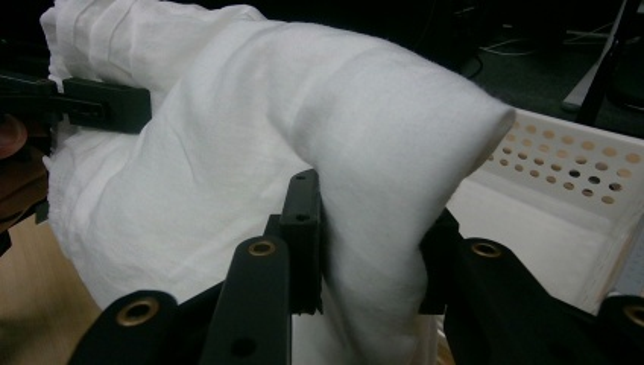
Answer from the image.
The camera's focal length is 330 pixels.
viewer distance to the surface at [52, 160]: 16.8 cm
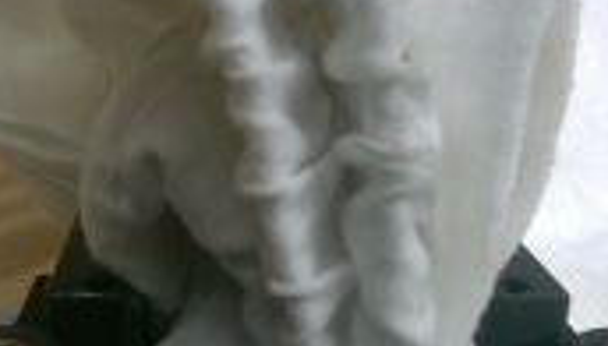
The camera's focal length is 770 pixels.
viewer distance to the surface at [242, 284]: 7.1 cm
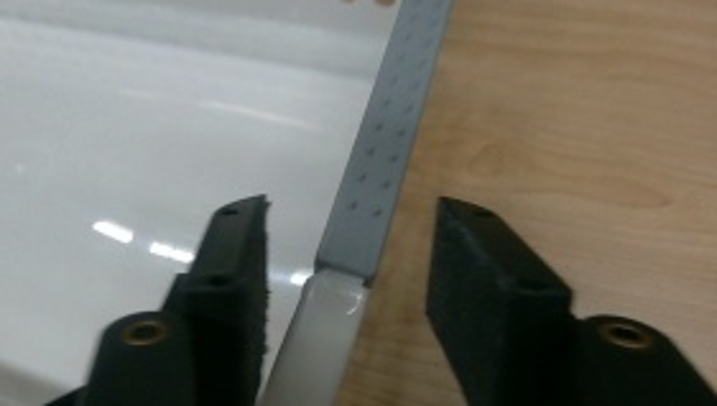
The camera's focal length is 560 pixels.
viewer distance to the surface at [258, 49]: 22.9 cm
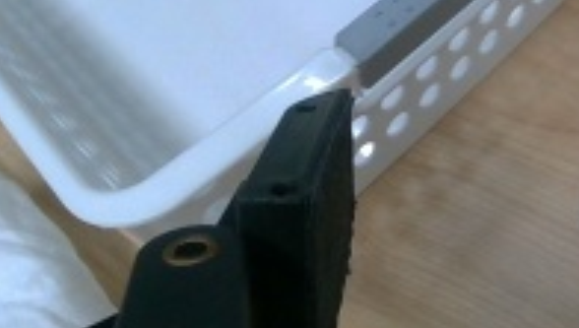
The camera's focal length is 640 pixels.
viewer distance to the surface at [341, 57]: 14.8 cm
